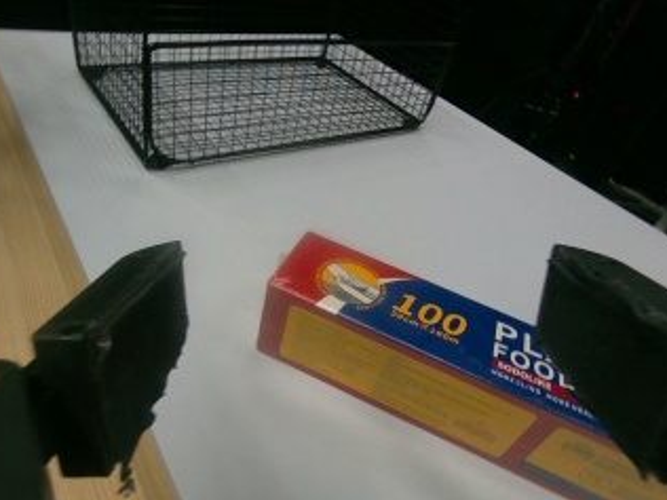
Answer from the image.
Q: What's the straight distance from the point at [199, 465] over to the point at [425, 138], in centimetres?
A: Straight line: 42.1 centimetres.
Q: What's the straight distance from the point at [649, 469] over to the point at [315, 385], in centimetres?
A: Straight line: 19.1 centimetres.
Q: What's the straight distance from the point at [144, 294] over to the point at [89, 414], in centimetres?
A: Straight line: 1.9 centimetres.
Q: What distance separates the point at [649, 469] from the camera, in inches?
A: It's about 2.7 inches away.
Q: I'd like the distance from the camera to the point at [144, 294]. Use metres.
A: Looks like 0.072 metres.
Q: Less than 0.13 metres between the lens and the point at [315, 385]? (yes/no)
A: no
